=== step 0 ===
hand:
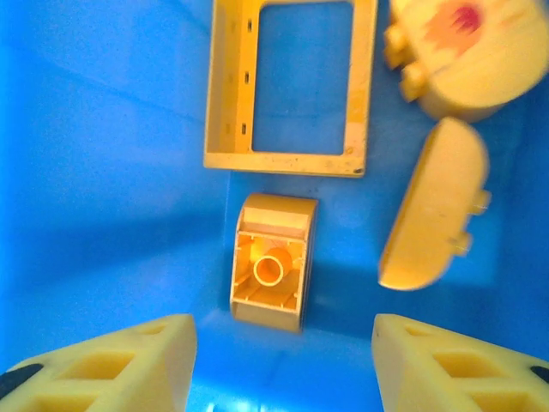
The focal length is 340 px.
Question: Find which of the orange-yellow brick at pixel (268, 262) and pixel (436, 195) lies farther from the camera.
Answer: The orange-yellow brick at pixel (268, 262).

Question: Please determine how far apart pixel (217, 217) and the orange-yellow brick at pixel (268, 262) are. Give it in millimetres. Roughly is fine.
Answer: 37 mm.

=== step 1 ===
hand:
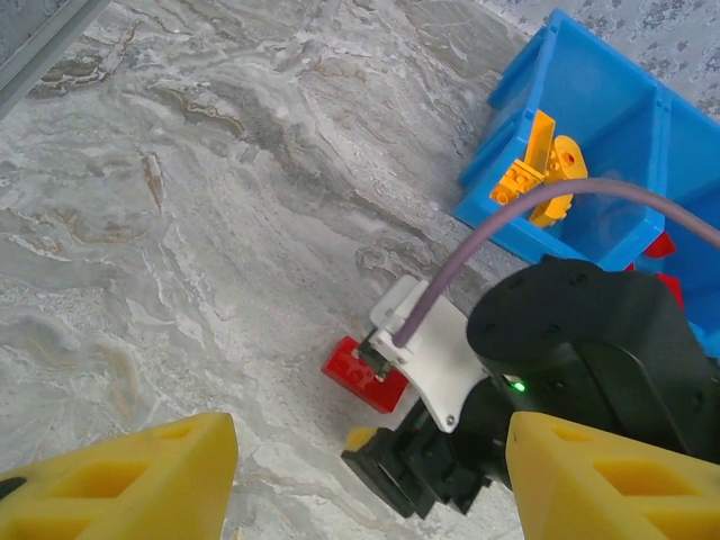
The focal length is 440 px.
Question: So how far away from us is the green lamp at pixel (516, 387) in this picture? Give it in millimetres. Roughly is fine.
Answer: 162 mm.

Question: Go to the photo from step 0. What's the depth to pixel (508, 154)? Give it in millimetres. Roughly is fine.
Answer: 136 mm.

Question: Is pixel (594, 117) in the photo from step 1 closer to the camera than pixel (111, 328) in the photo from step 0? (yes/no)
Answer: No.

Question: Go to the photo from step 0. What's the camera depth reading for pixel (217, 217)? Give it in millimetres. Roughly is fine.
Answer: 168 mm.

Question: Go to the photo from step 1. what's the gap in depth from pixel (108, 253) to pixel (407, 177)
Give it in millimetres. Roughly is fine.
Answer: 126 mm.

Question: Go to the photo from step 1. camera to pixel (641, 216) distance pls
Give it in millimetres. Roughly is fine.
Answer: 394 mm.

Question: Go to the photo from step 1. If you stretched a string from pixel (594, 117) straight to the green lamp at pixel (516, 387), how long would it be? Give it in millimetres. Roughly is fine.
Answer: 474 mm.

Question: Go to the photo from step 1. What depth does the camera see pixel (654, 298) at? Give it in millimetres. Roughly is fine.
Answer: 144 mm.

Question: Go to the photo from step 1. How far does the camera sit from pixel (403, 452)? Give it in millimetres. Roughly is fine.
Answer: 243 mm.

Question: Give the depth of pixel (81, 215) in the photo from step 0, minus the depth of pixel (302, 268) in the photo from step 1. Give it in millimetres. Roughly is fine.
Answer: -290 mm.

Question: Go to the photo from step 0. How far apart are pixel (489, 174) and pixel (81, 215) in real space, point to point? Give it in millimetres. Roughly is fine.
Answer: 149 mm.

